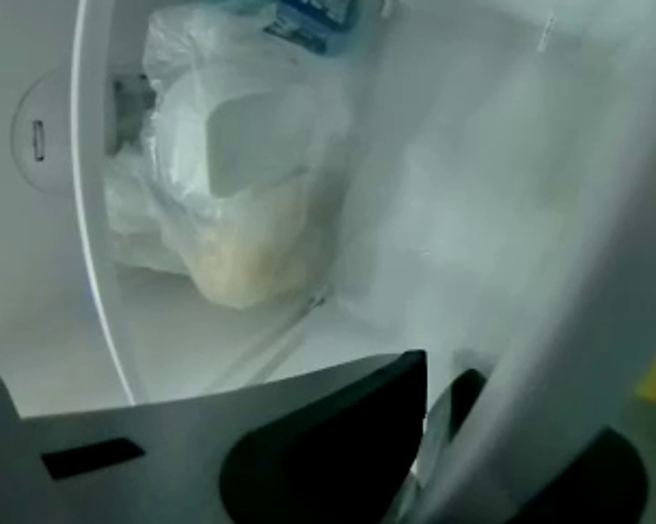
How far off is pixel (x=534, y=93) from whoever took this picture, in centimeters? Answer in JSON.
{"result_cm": 23.9}

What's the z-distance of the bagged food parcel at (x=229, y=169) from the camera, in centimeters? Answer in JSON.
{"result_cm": 22.7}

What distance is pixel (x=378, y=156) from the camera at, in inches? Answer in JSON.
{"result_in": 14.0}

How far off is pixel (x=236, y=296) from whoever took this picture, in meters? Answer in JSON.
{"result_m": 0.318}

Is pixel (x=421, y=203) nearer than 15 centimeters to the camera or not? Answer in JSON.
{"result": false}

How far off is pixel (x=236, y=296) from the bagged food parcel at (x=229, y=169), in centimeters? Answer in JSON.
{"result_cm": 13.1}

